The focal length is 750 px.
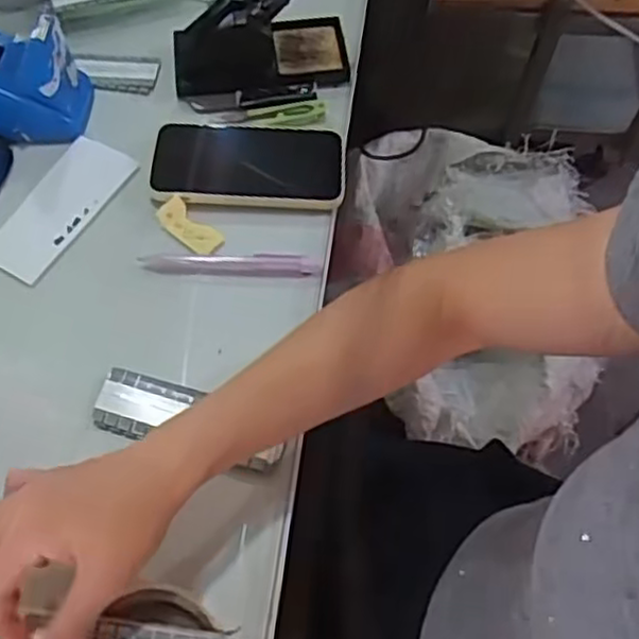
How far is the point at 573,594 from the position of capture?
0.333 metres

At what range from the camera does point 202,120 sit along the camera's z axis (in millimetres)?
653

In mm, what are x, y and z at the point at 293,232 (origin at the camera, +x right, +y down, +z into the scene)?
(-22, -72, 617)

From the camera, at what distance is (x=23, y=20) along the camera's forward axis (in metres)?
0.706

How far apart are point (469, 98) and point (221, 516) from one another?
126.3cm

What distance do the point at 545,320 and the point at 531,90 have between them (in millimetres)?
1257

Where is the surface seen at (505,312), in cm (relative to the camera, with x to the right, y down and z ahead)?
(10.3, -0.5, 43.8)

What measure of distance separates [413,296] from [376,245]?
0.591m

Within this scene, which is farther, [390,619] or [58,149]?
[390,619]

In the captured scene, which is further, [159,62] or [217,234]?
[159,62]

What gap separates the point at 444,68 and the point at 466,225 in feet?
1.739

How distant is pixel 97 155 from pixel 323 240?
0.214 meters

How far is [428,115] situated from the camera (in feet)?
5.207

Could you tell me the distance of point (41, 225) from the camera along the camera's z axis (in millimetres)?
604

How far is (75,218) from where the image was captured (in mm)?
605

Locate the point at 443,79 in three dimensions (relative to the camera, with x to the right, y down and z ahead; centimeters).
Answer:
(24.2, -47.7, 149.2)

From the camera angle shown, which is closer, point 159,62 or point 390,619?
point 159,62

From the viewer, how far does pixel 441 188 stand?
3.611 feet

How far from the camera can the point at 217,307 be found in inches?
22.69

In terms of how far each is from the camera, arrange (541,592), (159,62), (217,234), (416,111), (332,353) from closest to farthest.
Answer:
(541,592)
(332,353)
(217,234)
(159,62)
(416,111)

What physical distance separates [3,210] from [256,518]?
33.4cm

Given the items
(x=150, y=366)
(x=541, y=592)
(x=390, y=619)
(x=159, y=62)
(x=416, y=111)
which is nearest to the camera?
(x=541, y=592)

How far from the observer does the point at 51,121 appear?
626 mm
